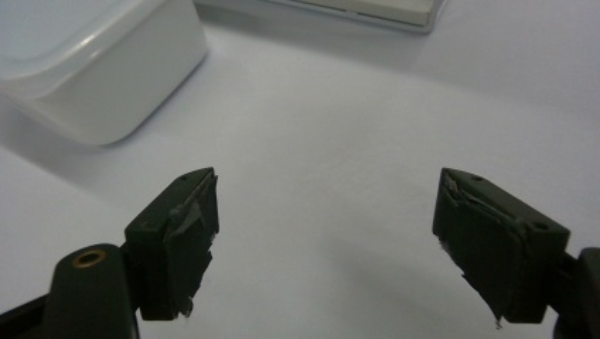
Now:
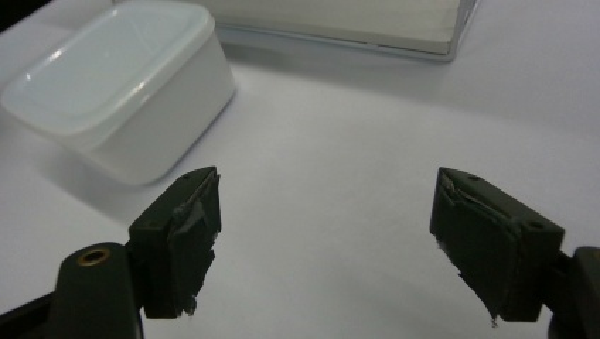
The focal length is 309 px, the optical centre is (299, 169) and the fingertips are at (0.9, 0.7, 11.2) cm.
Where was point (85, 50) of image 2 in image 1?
out of view
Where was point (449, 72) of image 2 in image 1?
[427, 45]
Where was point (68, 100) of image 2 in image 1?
[8, 42]
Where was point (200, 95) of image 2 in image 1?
[167, 52]
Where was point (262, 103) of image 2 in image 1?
[236, 68]
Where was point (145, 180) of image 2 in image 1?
[103, 141]
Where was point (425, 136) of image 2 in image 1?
[401, 106]
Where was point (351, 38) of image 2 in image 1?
[330, 5]
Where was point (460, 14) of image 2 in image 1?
out of view
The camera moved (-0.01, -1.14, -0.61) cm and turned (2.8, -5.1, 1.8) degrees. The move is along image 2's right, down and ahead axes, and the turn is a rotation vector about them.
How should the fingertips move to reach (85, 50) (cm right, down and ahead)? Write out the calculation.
Match in image 1: out of view, so can't triangulate
Estimated depth ≈ 20.8 cm
Right of the camera ≈ -14.6 cm
Down from the camera ≈ -8.1 cm
Offset = (right, down, depth) - fingertips = (-14.6, -8.1, 20.8) - (0.9, 0.7, 11.2) = (-15.5, -8.8, 9.6) cm
Between the fingers? no
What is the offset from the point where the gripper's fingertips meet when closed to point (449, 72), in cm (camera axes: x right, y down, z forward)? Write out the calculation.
Match in image 1: (427, 45)
Lens distortion: small
Without the rotation = (427, 45) rotated by (-2.8, 5.1, -1.8) degrees = (454, 53)
Shift in y = 53 - 72 = -19 px
Pixels from centre = 53 - 169 = -116 px
Depth = (focal length * move down - pixels from centre * move ahead) / shift = (309 * (-1.14) - (-116) * (-0.61)) / (-19) = (-352.26 - 70.76) / (-19) = -423.02 / (-19) = 22.3 cm
Right of the camera = (x - centre x) * depth / focal length = (449 - 299) * 22.3 / 309 = 10.8 cm
Down from the camera = (y - centre y) * depth / focal length = (72 - 169) * 22.3 / 309 = -7.0 cm
Offset = (right, down, depth) - fingertips = (10.8, -7.0, 22.3) - (0.9, 0.7, 11.2) = (9.9, -7.7, 11.1) cm
Between the fingers? no
